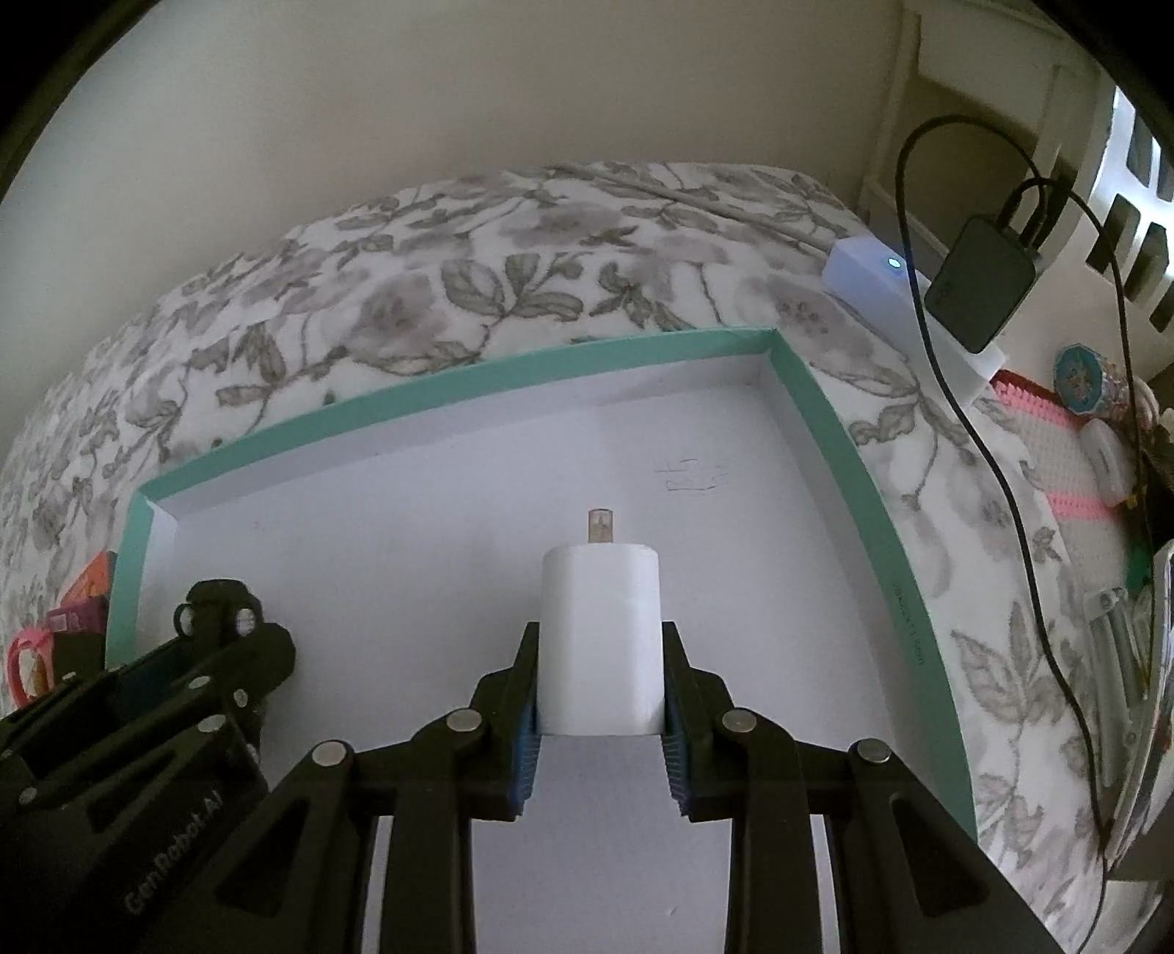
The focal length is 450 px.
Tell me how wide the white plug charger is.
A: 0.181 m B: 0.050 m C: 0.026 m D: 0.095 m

C

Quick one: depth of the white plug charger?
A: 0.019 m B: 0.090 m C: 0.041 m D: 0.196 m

B

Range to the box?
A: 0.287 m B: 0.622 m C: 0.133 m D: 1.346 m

C

